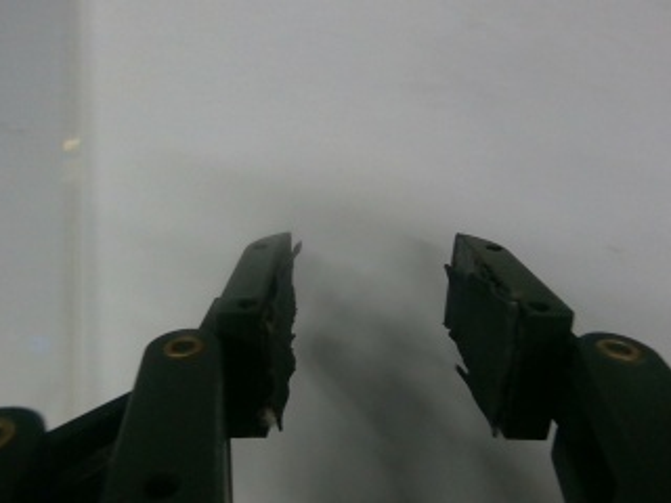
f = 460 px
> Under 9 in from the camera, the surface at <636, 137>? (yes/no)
Yes
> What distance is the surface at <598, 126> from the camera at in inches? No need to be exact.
7 in
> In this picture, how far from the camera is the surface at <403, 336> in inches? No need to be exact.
6 in
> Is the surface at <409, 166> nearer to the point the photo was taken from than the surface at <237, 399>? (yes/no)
No
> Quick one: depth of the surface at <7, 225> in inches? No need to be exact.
7 in
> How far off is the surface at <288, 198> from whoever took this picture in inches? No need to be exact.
7 in
